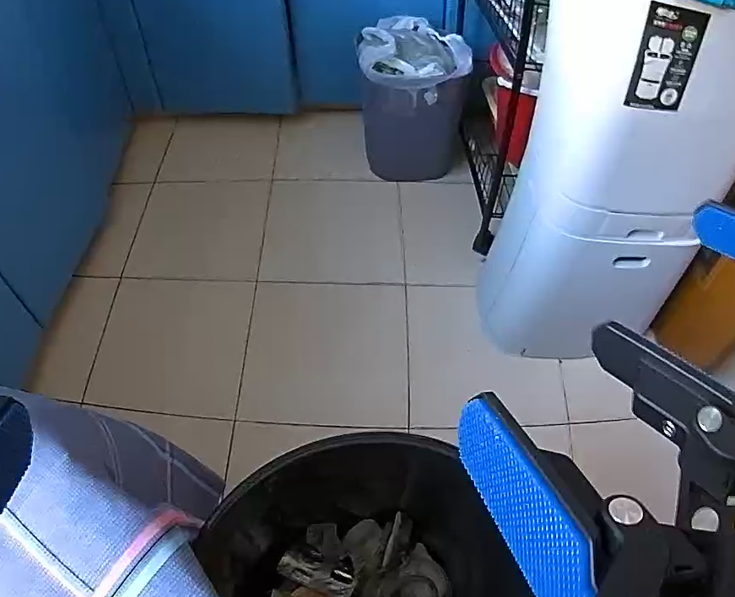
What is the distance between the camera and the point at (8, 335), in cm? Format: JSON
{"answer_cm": 77}
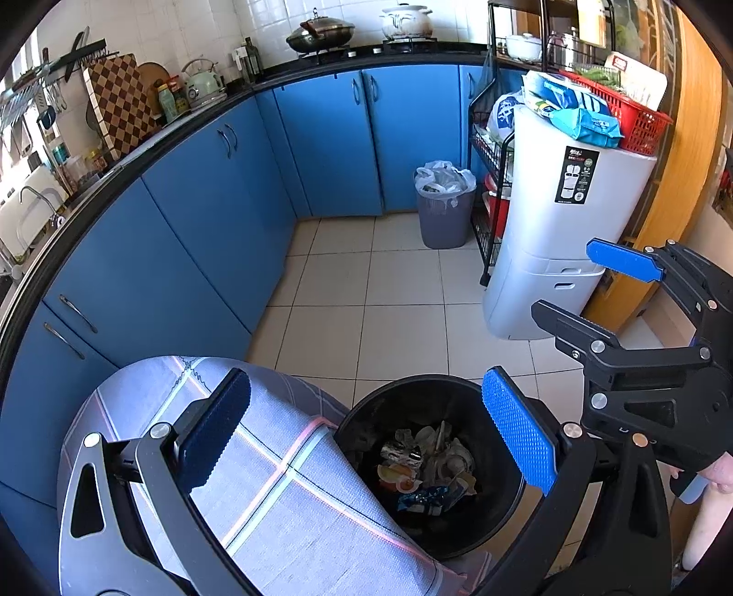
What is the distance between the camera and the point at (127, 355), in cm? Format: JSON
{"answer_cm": 45}
